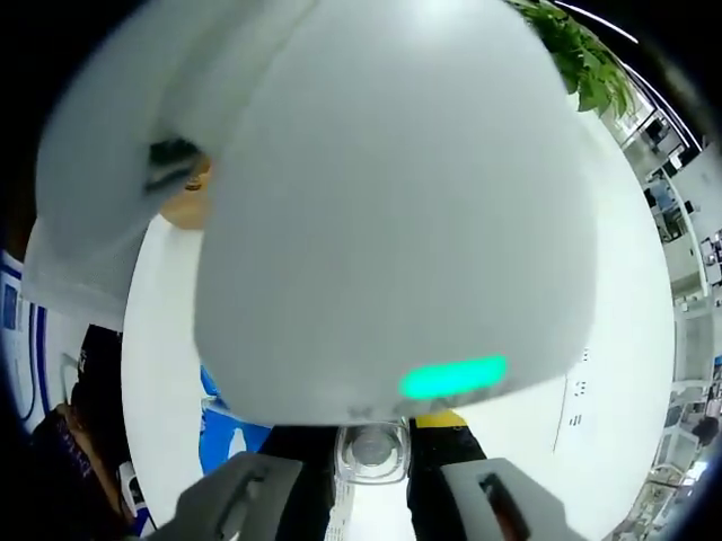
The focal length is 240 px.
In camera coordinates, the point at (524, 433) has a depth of 18.0 cm.
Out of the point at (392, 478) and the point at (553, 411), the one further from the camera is the point at (553, 411).
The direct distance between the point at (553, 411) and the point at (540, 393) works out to 3.7 cm.
